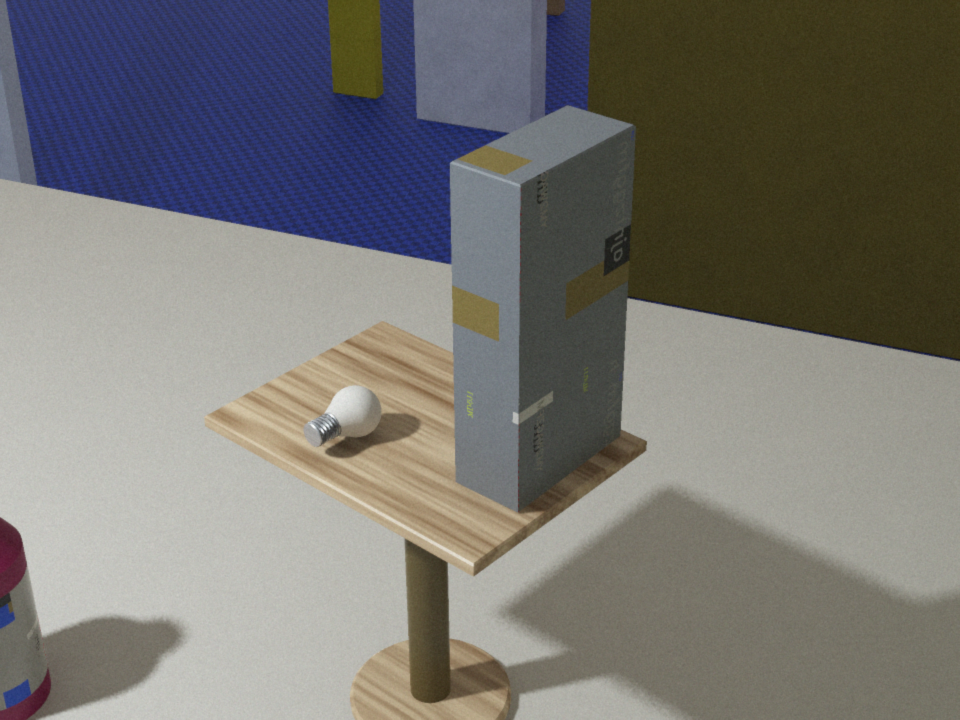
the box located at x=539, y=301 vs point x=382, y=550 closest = the box located at x=539, y=301
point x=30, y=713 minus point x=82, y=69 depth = -287.6 centimetres
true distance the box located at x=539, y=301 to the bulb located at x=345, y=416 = 14.2 centimetres
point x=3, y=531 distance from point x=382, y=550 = 26.9 centimetres
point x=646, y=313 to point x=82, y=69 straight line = 279.5 centimetres
